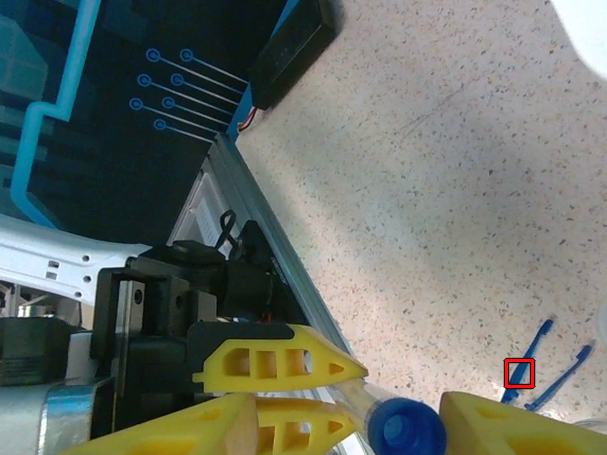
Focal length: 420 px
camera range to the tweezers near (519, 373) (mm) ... 256
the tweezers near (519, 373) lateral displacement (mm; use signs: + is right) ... 108
